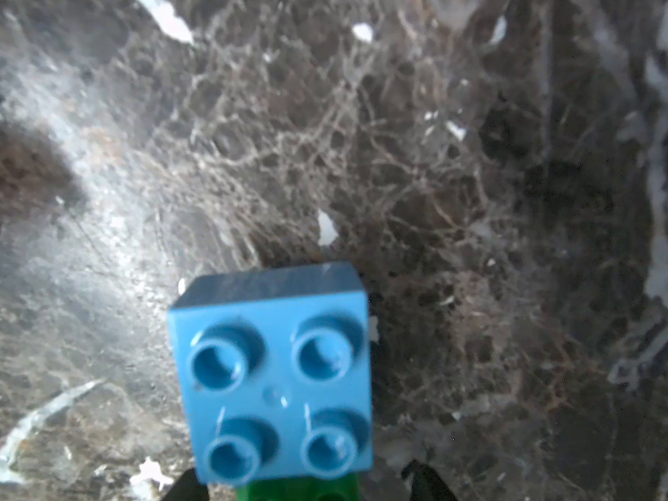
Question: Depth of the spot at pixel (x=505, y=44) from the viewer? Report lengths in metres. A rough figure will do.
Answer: 0.09

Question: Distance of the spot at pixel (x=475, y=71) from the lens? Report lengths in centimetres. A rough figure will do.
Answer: 9

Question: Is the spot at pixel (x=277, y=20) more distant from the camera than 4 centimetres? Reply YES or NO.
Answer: YES

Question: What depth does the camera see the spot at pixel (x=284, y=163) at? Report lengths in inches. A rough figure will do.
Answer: 3

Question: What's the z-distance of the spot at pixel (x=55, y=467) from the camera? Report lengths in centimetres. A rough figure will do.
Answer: 10

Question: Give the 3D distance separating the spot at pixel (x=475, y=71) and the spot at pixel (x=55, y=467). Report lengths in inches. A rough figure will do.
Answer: 6

